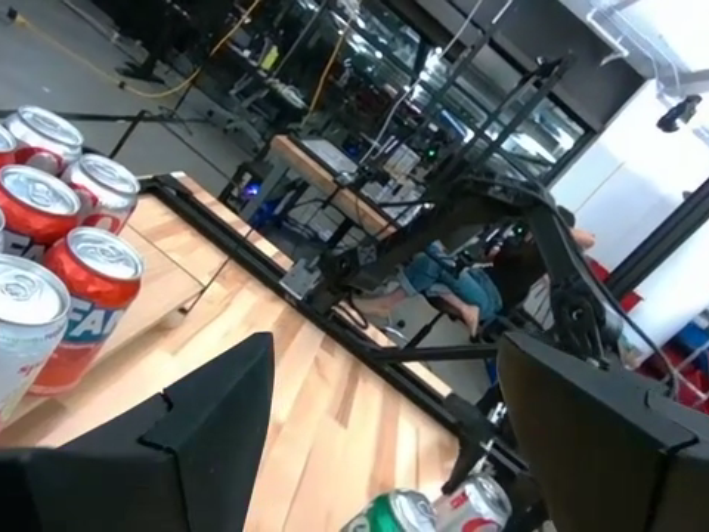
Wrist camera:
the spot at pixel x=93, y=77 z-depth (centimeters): 329
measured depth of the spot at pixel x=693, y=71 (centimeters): 400
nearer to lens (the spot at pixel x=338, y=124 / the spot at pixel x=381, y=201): spot at pixel x=381, y=201
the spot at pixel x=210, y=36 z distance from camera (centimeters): 371
